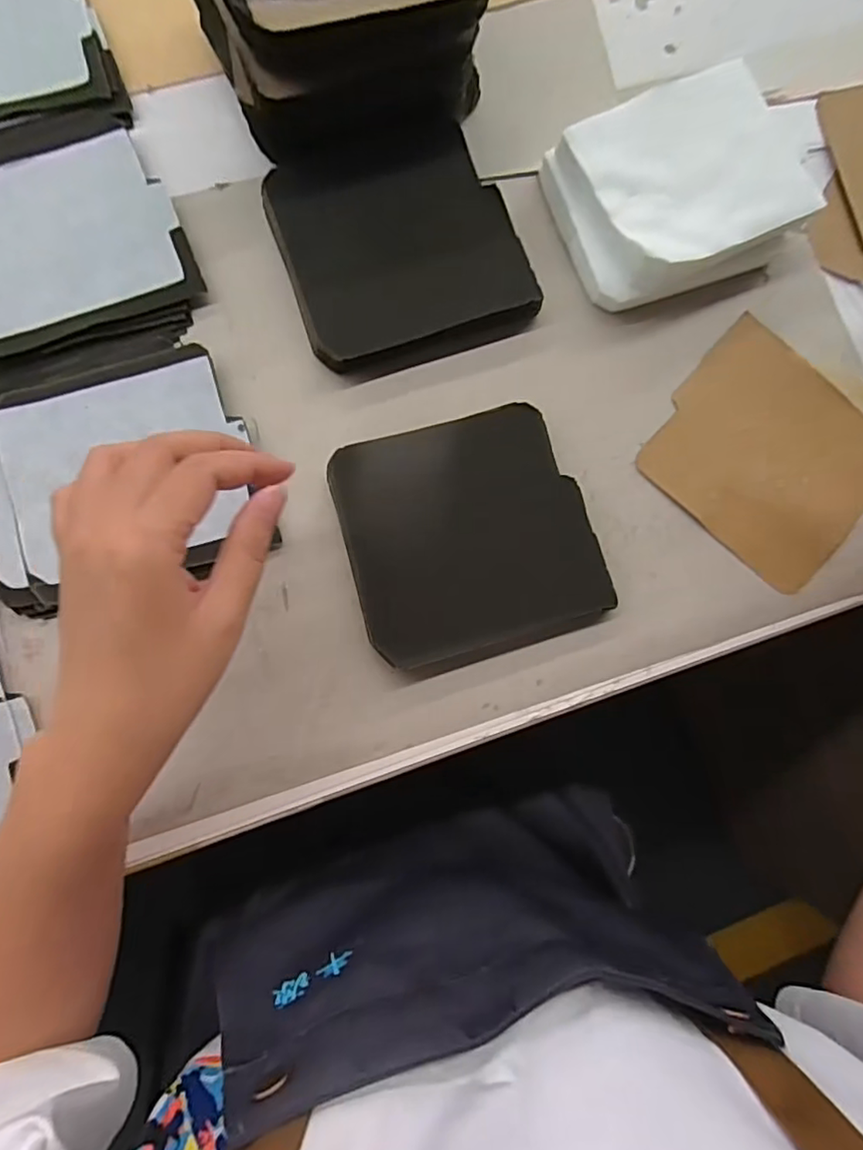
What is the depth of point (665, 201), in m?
0.343
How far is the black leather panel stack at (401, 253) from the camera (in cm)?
36.3
